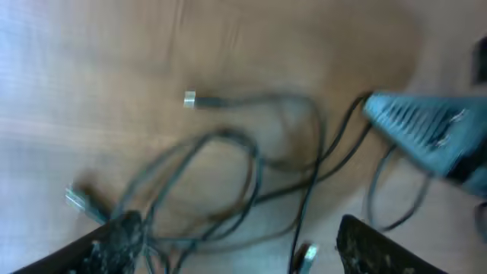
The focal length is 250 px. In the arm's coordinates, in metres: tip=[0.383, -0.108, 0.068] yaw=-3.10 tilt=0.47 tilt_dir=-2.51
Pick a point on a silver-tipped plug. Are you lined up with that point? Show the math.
Silver-tipped plug: pixel (190, 94)
Where the gripper would land: (195, 164)
Offset right in the picture ≈ -0.002 m
Offset up in the picture ≈ 0.047 m
Picture right, in the arm's axes = (cos(yaw), sin(yaw)) = (cos(-3.10), sin(-3.10)) = (-0.999, -0.042)
Picture up, in the arm's axes = (-sin(yaw), cos(yaw)) = (0.042, -0.999)
Move = offset right * picture right + offset up * picture up = -0.002 * (-0.999, -0.042) + 0.047 * (0.042, -0.999) = (0.004, -0.047) m
New position = tip + move = (0.383, -0.108) + (0.004, -0.047) = (0.387, -0.155) m
Distance to move = sqrt(0.004^2 + (-0.047)^2) = 0.047 m
Lined up (within 0.02 m)? 0.047 >= 0.02, so no
